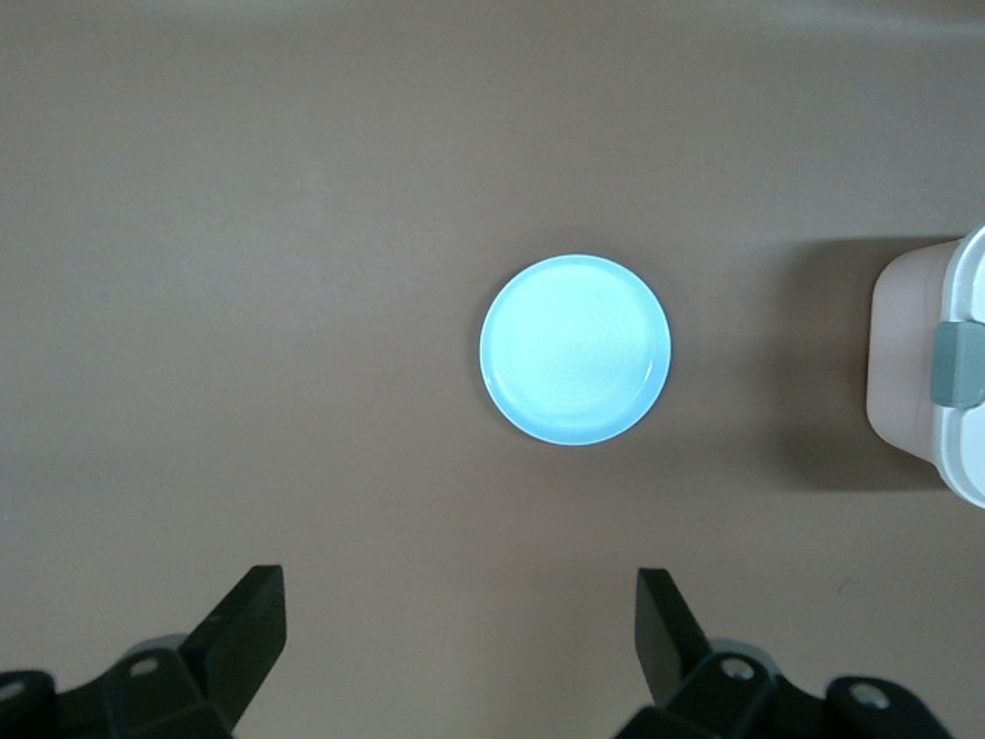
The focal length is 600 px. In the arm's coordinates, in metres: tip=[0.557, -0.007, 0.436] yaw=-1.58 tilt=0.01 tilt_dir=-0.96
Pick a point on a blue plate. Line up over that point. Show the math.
Blue plate: pixel (576, 331)
Spot straight below the gripper: (484, 401)
Gap right in the image ≈ 0.092 m
Gap up in the image ≈ 0.068 m
Image right, in the arm's axes = (cos(yaw), sin(yaw)) = (cos(-1.58), sin(-1.58)) = (-0.009, -1.000)
Image up, in the arm's axes = (-sin(yaw), cos(yaw)) = (1.000, -0.009)
Move = gap right * image right + gap up * image up = 0.092 * (-0.009, -1.000) + 0.068 * (1.000, -0.009) = (0.067, -0.093) m
Target = tip + move = (0.557, -0.007) + (0.067, -0.093) = (0.624, -0.100) m
Distance to move = sqrt(0.067^2 + (-0.093)^2) = 0.115 m
Lined up already (within 0.02 m)? 0.115 >= 0.02, so no
